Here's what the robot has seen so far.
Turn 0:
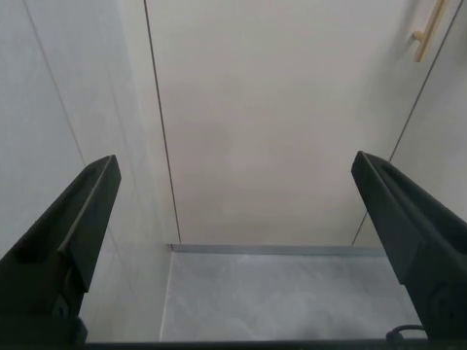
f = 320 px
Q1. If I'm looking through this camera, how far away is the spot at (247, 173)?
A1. 672 millimeters.

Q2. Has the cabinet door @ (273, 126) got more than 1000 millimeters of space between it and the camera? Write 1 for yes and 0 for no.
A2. 0

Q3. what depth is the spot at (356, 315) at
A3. 753 millimeters.

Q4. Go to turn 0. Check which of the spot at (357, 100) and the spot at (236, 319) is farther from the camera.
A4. The spot at (236, 319).

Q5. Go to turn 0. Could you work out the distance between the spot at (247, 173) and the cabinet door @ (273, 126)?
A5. 116 millimeters.

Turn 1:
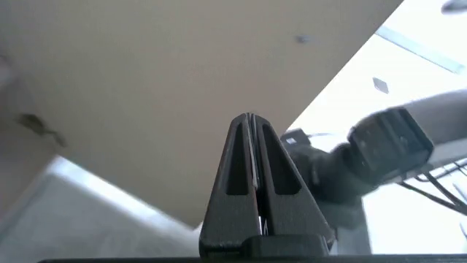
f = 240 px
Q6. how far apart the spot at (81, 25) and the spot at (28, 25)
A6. 101 millimeters.

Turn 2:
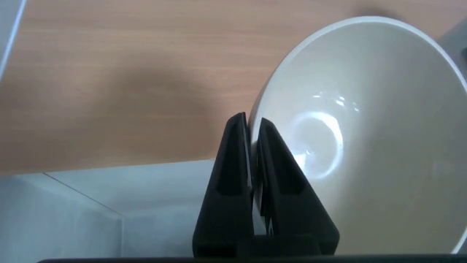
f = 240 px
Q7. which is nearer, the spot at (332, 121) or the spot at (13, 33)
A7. The spot at (332, 121).

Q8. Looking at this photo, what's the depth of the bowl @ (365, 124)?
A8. 174 millimeters.

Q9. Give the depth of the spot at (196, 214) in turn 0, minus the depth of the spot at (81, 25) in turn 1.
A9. 415 millimeters.

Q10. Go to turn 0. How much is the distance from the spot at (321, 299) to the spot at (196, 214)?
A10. 364 millimeters.

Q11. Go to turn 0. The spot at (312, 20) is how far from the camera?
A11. 487 millimeters.

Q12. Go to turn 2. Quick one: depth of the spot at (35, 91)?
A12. 321 millimeters.

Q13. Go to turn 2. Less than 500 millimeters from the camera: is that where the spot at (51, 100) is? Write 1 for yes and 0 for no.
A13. 1

